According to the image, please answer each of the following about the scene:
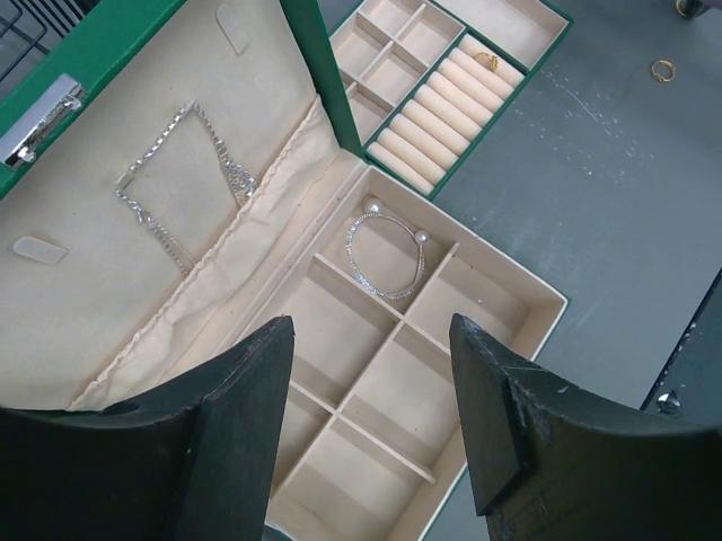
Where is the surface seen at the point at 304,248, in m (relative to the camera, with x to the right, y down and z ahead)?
(-0.043, -0.015, 0.301)

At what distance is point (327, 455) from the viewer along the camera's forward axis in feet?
1.05

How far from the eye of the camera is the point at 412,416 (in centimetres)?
33.0

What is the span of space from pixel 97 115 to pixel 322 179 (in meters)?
0.16

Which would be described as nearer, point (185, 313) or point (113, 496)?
point (113, 496)

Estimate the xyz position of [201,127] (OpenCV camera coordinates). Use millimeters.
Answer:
(-77, -67, 203)

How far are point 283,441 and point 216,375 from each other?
0.833 feet

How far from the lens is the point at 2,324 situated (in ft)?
0.56

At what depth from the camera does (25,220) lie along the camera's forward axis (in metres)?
0.16

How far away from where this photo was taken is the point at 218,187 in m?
0.23

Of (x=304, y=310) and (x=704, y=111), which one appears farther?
(x=704, y=111)

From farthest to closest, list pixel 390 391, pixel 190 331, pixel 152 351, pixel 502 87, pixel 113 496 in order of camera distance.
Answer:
pixel 502 87
pixel 390 391
pixel 190 331
pixel 152 351
pixel 113 496

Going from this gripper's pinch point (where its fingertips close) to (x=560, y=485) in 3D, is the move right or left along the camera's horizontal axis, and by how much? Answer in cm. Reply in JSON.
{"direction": "right", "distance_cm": 2.7}

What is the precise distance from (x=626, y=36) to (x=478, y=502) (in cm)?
45.6

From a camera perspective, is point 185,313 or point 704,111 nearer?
point 185,313

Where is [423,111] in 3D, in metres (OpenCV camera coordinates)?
(0.047, -0.132, 0.362)

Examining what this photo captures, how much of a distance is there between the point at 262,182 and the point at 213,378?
179mm

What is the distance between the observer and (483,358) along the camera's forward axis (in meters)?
0.10

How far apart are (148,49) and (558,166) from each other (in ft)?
1.08

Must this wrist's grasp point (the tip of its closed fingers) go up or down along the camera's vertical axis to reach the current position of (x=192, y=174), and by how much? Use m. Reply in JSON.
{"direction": "up", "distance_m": 0.066}

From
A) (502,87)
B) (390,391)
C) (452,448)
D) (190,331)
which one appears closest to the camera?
(190,331)

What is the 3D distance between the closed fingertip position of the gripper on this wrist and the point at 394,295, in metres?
0.20

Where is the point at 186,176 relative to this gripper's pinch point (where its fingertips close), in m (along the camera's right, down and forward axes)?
(-0.087, -0.065, 0.062)

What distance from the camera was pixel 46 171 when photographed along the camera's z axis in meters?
0.15

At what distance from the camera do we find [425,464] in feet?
1.05

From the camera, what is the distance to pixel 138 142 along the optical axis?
0.587 feet
